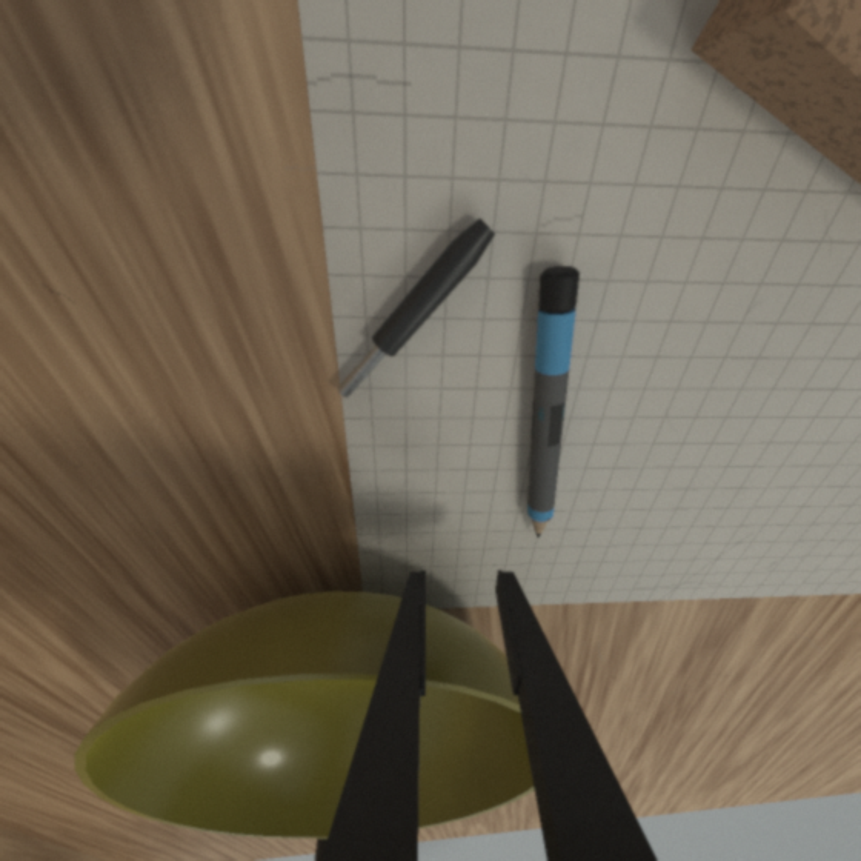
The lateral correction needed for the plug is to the left.
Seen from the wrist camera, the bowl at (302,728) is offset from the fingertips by 3.0 inches left.
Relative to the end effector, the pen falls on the right.
